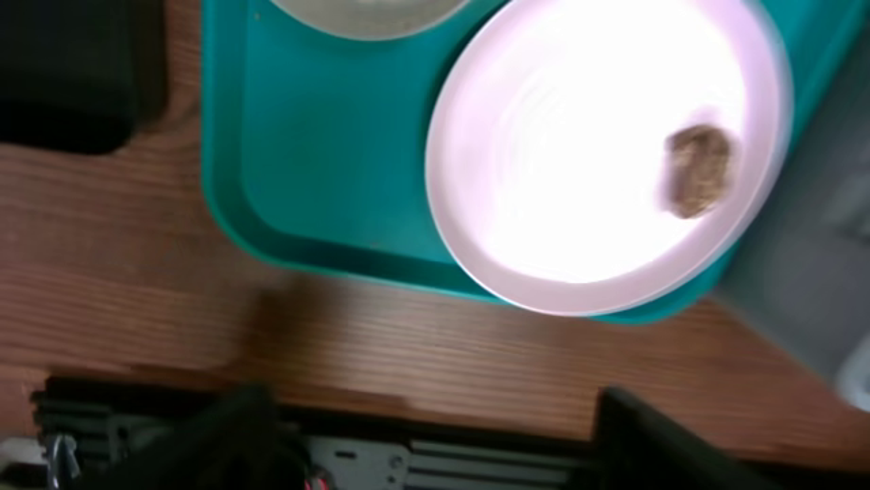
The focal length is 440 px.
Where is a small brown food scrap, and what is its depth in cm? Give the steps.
Position in the image: (699, 144)
Endpoints: (698, 124), (703, 211)
Apparent size = √((703 − 698)² + (211 − 124)²) = 87 px
Real size ≈ 4.8 cm
Depth = focal length × real size / apparent size = 440 × 4.8 / 87 = 24.3 cm
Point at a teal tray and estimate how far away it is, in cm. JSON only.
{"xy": [318, 101], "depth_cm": 23.1}
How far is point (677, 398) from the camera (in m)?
0.337
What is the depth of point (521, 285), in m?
0.272
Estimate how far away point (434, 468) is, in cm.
33.8
